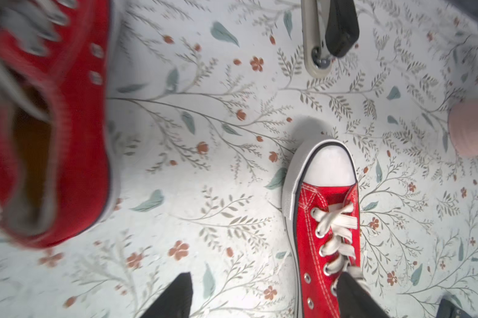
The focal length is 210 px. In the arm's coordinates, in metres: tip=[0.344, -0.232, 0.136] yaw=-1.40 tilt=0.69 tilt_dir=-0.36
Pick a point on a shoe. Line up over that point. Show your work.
Shoe: pixel (320, 188)
Spot straight below the gripper: (216, 234)
Error right in the image ≈ 0.090 m
Error up in the image ≈ 0.041 m
Image right, in the arm's axes = (cos(yaw), sin(yaw)) = (cos(-1.40), sin(-1.40)) = (0.170, -0.985)
Image up, in the arm's axes = (-sin(yaw), cos(yaw)) = (0.985, 0.170)
Move = error right × image right + error up × image up = 0.090 × (0.170, -0.985) + 0.041 × (0.985, 0.170) = (0.056, -0.082) m
Goal = tip + move = (0.344, -0.232) + (0.056, -0.082) = (0.400, -0.314) m
Length of the move = √(0.056² + (-0.082)²) = 0.099 m
Lined up to begin with (within 0.02 m)? 0.099 ≥ 0.02, so no
